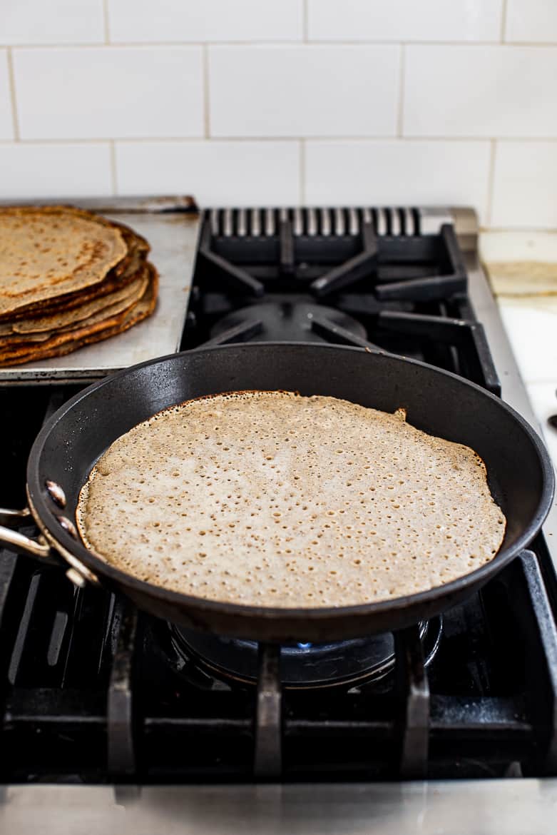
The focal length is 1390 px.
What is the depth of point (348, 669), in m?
0.77
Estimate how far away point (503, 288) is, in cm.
109.2
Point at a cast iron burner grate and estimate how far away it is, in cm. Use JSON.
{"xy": [336, 280], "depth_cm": 104.1}
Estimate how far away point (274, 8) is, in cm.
108.4
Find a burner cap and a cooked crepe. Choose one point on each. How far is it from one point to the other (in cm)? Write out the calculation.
Burner cap: at (299, 658), depth ≈ 76.7 cm
Cooked crepe: at (289, 502), depth ≈ 79.5 cm
Gap in the image plane ≈ 8.4 cm
Depth gap = 79.5 − 76.7 = 2.8 cm
Total distance = √(gap in the image plane² + depth gap²) = √(8.4² + 2.8²) = 8.9 cm
